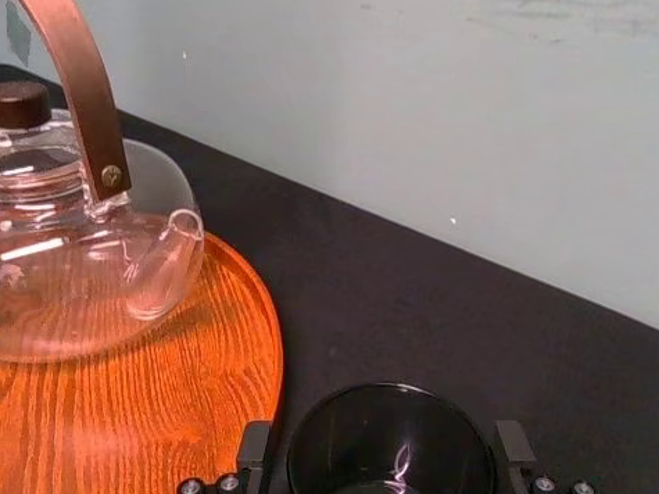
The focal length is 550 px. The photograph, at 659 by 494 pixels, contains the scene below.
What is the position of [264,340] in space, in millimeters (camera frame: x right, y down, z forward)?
(-36, 52, 304)

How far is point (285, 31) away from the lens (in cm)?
43.1

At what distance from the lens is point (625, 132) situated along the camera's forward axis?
29.6 cm

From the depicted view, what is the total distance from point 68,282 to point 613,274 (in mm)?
308

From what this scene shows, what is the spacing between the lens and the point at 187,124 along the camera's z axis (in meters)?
0.564

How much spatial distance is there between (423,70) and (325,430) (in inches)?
10.21

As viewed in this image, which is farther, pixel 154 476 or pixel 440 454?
pixel 154 476

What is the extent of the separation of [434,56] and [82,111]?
0.219 meters

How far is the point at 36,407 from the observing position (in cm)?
26.5

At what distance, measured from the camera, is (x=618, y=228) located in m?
0.318

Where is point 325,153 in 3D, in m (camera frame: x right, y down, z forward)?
(-0.003, -0.076, 0.453)

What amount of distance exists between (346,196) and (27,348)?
26.1 centimetres

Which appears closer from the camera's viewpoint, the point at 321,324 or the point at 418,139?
the point at 321,324

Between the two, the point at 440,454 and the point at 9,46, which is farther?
the point at 9,46

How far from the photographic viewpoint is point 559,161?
327mm

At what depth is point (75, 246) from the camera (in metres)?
0.262

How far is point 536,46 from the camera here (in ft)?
1.019
